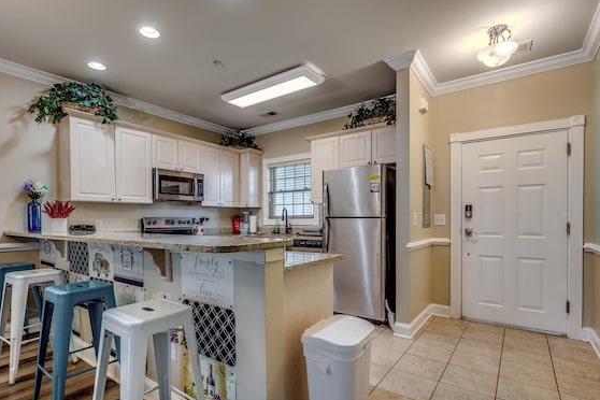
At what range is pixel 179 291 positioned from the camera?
1.79 m

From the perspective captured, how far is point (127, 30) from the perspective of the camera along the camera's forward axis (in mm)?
2529

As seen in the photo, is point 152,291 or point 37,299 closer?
point 152,291

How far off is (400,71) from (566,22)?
1256mm

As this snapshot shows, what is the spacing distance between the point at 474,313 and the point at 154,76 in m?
4.37

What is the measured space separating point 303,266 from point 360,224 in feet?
5.99

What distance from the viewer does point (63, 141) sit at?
3246mm

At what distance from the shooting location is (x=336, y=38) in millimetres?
2712

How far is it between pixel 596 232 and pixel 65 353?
13.6ft

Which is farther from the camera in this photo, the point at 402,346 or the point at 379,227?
the point at 379,227

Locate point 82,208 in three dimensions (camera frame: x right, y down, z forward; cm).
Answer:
(-251, 9, 350)

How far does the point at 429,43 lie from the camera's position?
2.82 m

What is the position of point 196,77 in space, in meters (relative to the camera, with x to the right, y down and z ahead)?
(-1.14, -1.34, 3.40)

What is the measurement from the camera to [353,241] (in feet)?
11.3

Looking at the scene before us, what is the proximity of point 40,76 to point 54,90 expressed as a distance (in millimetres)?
180

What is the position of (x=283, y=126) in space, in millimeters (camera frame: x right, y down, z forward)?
(-277, -1194, 5079)

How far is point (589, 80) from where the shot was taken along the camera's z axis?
3.03 metres

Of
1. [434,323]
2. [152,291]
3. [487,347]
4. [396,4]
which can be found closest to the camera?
[152,291]

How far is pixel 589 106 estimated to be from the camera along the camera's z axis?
9.91ft

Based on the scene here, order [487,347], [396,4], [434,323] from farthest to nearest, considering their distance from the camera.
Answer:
[434,323]
[487,347]
[396,4]

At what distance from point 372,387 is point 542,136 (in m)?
2.94

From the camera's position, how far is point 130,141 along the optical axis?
12.2 ft
